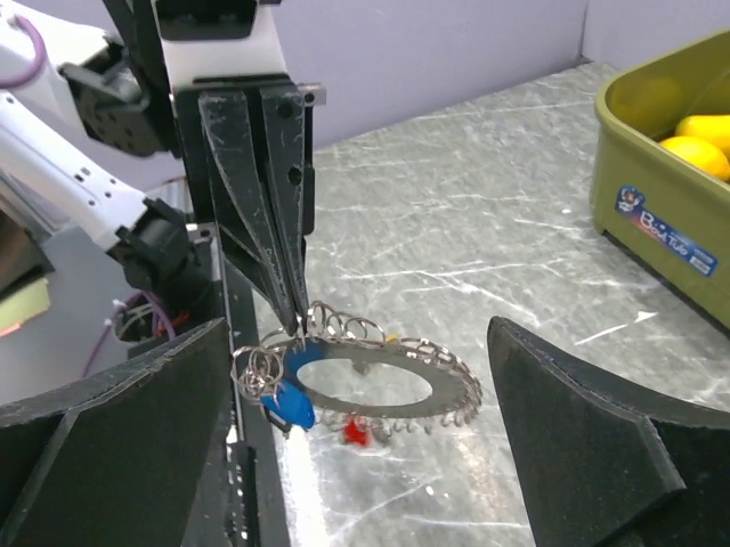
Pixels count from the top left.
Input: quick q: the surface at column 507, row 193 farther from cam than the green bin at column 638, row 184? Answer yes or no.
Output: Yes.
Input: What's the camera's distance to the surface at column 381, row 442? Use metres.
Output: Around 0.442 m.
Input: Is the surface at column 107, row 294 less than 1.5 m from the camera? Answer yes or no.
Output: Yes.
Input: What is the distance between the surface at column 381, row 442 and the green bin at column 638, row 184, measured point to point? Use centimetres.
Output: Around 36.6 cm.
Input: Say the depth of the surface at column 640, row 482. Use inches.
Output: Around 2.5 in.
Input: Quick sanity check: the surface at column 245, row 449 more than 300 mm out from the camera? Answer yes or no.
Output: Yes.
